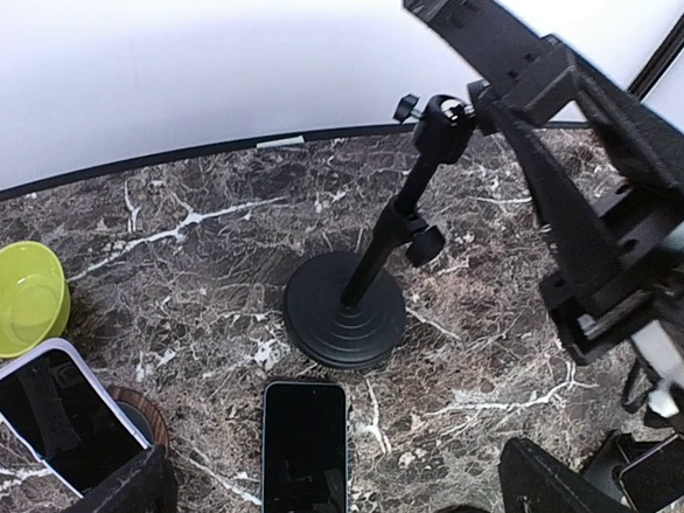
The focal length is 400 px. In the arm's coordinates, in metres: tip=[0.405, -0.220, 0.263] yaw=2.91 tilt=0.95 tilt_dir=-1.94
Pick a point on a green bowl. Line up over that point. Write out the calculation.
Green bowl: pixel (20, 298)
Going straight down, the gripper lands at: (287, 466)
Offset right in the image ≈ -0.277 m
Offset up in the image ≈ 0.124 m
Image right, in the arm's axes = (cos(yaw), sin(yaw)) = (cos(2.91), sin(2.91)) = (-0.973, 0.230)
Image up, in the arm's axes = (-sin(yaw), cos(yaw)) = (-0.230, -0.973)
Move = offset right × image right + offset up × image up = -0.277 × (-0.973, 0.230) + 0.124 × (-0.230, -0.973) = (0.241, -0.184) m
Goal = tip + move = (0.405, -0.220) + (0.241, -0.184) = (0.646, -0.404) m
Length of the move = √(0.241² + (-0.184)²) = 0.303 m
Lined up already (within 0.02 m)? 0.303 ≥ 0.02, so no
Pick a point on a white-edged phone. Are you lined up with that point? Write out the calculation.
White-edged phone: pixel (46, 394)
Going straight down, the gripper lands at: (287, 466)
Offset right in the image ≈ -0.164 m
Offset up in the image ≈ 0.026 m
Image right, in the arm's axes = (cos(yaw), sin(yaw)) = (cos(2.91), sin(2.91)) = (-0.973, 0.230)
Image up, in the arm's axes = (-sin(yaw), cos(yaw)) = (-0.230, -0.973)
Move = offset right × image right + offset up × image up = -0.164 × (-0.973, 0.230) + 0.026 × (-0.230, -0.973) = (0.154, -0.063) m
Goal = tip + move = (0.405, -0.220) + (0.154, -0.063) = (0.559, -0.283) m
Length of the move = √(0.154² + (-0.063)²) = 0.166 m
Lined up (within 0.02 m)? 0.166 ≥ 0.02, so no
